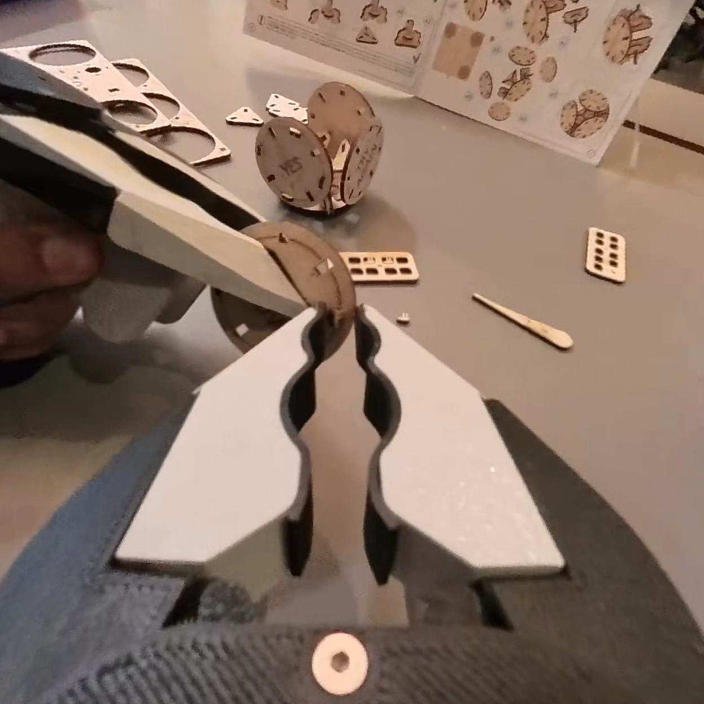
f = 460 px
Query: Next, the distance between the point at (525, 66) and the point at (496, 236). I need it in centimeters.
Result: 18.8 cm
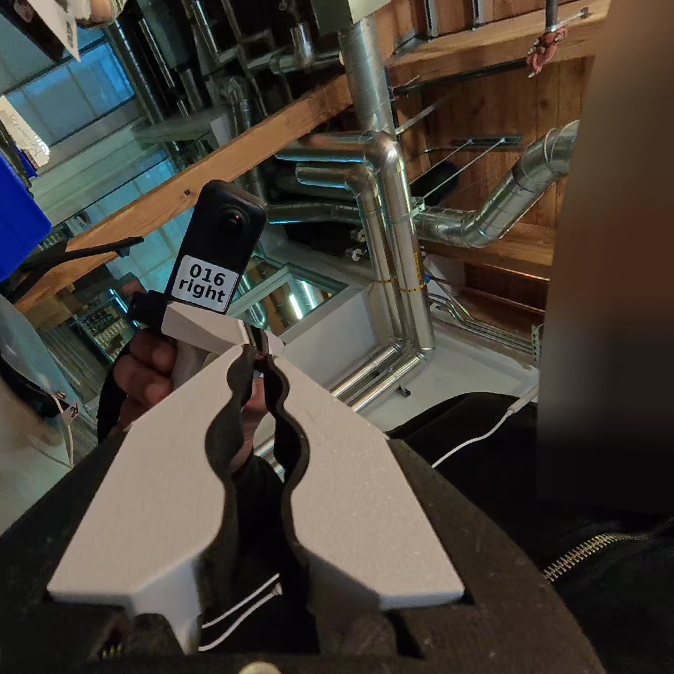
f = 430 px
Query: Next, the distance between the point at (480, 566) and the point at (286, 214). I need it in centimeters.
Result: 416.1 cm
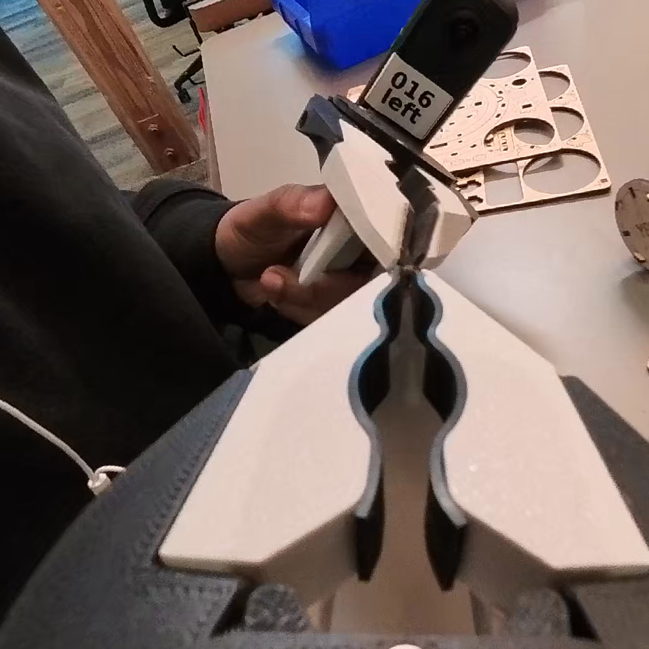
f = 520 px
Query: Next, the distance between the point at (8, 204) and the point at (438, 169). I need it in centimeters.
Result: 18.0 cm
